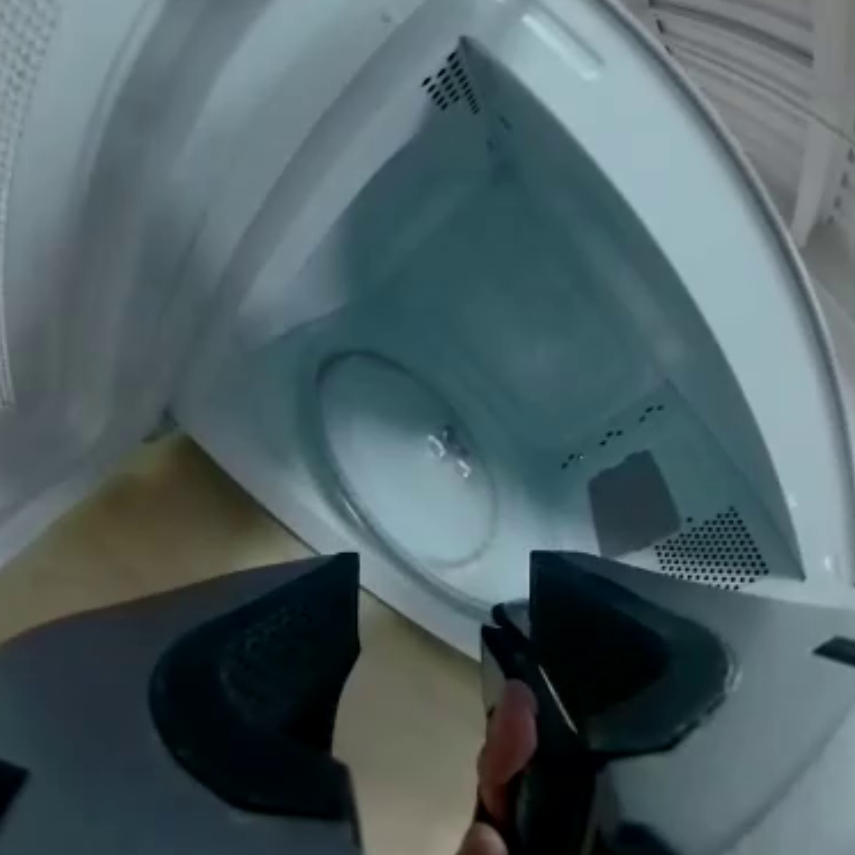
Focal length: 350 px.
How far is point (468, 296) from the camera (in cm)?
34.2
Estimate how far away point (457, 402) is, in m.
0.34
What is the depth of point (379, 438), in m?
0.24
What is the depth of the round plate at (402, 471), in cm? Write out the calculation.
Actual size ≈ 17.0 cm
Edge pixels: (341, 357), (463, 562)
Size in pixels = √((463 − 341)² + (562 − 357)²) = 239 px
Depth = focal length × actual size ÷ size in pixels = 350 × 17.0 ÷ 239 = 24.9 cm
